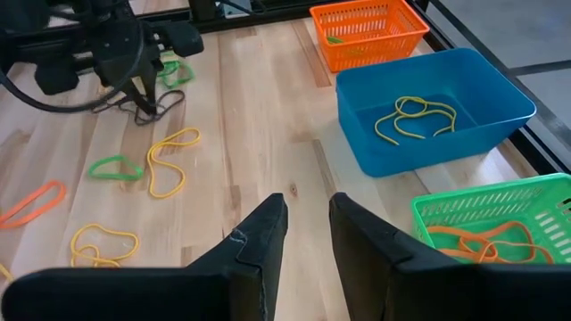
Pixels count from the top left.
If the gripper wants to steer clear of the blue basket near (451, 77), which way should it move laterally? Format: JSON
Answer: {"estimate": "left"}
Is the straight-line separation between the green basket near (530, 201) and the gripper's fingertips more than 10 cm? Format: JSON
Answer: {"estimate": true}
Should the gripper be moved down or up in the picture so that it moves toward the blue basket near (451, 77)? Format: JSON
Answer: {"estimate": "up"}
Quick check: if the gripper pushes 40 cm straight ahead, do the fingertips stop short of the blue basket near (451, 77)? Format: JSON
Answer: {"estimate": false}
